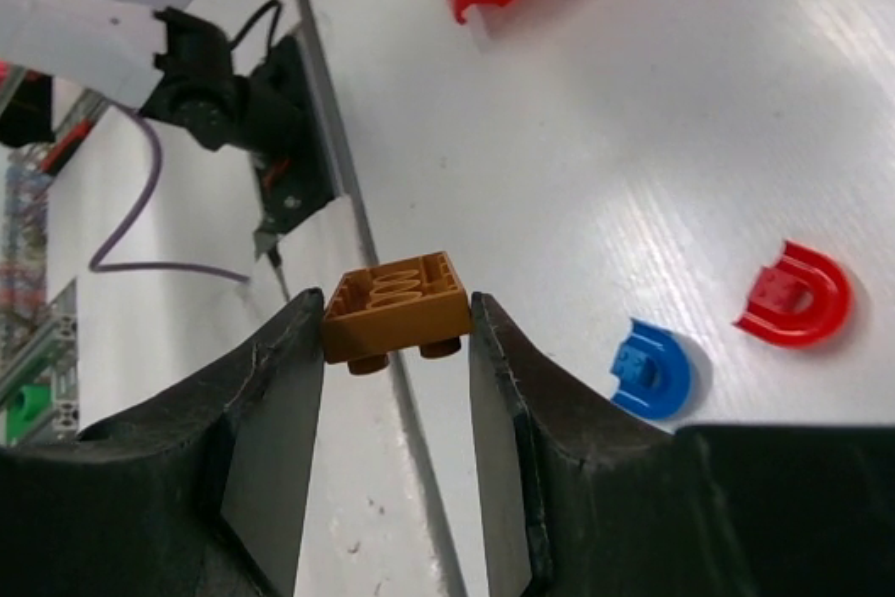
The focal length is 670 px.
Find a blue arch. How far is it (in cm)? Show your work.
Location: (658, 372)
Endpoints: (613, 360), (692, 386)
Apparent size = √((692 − 613)² + (386 − 360)²) = 83 px
Real size ≈ 4.0 cm
Distance = focal length × real size / apparent size = 670 × 4.0 / 83 = 32.3 cm
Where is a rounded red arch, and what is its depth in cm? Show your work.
Location: (794, 295)
Endpoints: (780, 347), (824, 255)
Apparent size = √((824 − 780)² + (347 − 255)²) = 102 px
Real size ≈ 4.7 cm
Distance = focal length × real size / apparent size = 670 × 4.7 / 102 = 30.9 cm
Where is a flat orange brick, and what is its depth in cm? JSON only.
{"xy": [397, 301], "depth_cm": 15.1}
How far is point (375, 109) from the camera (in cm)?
55.6
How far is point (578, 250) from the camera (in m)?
0.40
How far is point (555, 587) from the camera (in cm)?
6.1
